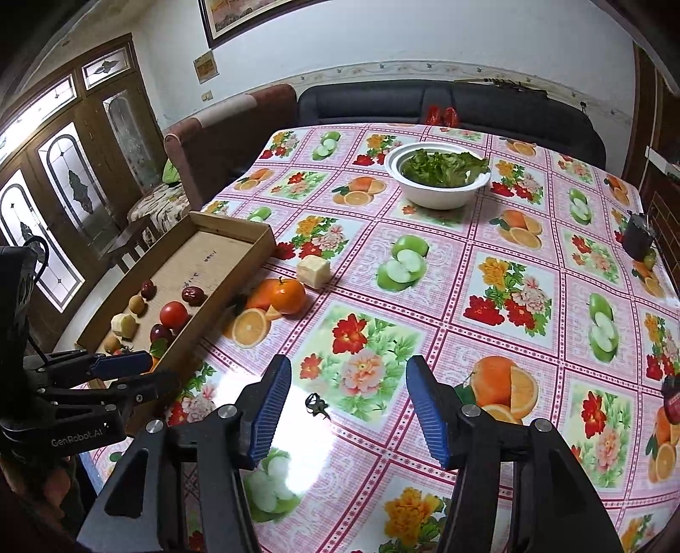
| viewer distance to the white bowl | 29.9 cm |
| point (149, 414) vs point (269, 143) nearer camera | point (149, 414) |
